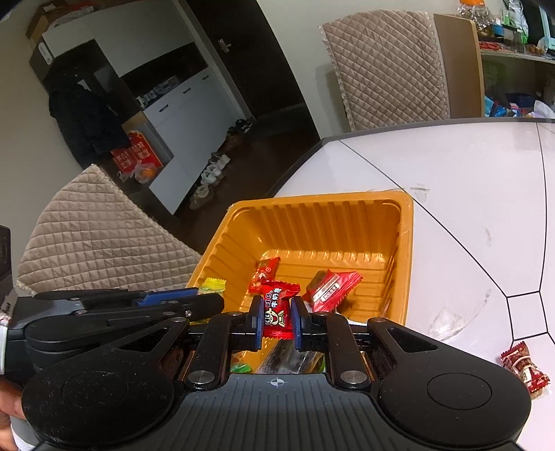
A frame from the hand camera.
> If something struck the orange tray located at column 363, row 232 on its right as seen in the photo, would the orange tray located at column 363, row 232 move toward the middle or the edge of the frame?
the middle
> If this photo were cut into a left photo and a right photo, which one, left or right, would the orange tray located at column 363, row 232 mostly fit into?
right
